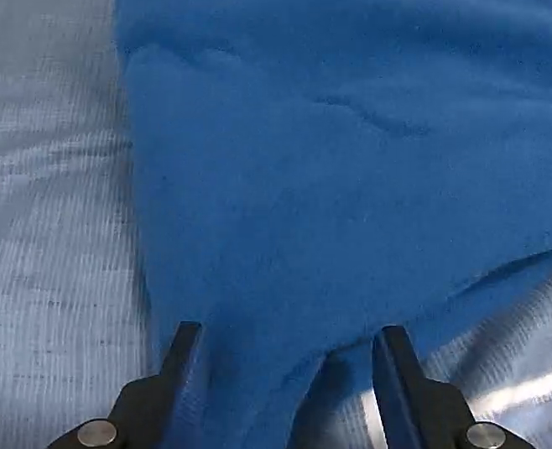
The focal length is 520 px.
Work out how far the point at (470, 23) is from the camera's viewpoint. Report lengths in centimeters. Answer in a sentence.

The depth of the point at (470, 23) is 15.2 centimeters.

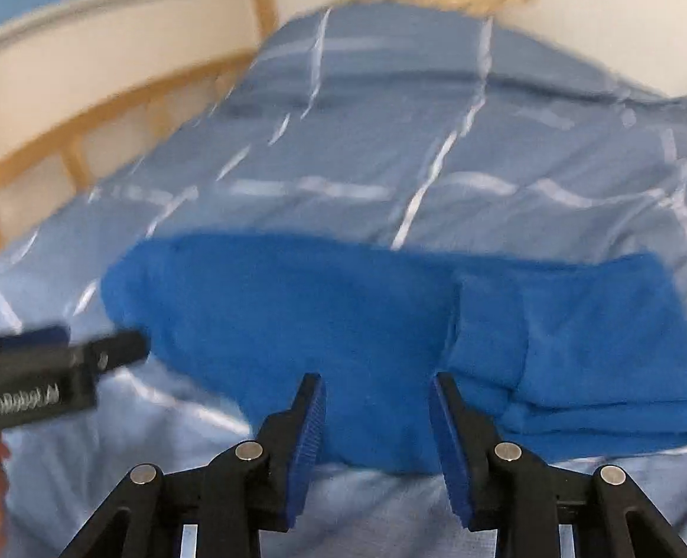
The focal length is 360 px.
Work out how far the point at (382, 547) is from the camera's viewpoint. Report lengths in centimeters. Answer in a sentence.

The depth of the point at (382, 547) is 13.2 centimeters.

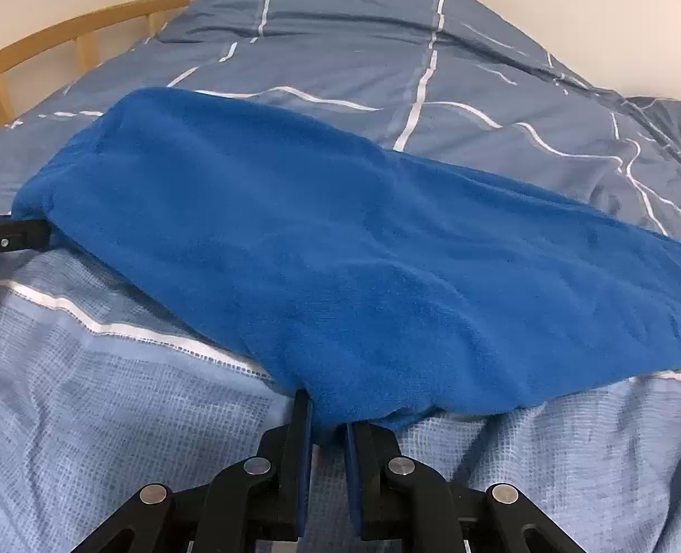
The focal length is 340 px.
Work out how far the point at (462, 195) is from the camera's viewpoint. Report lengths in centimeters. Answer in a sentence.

The depth of the point at (462, 195) is 21.1 centimeters.

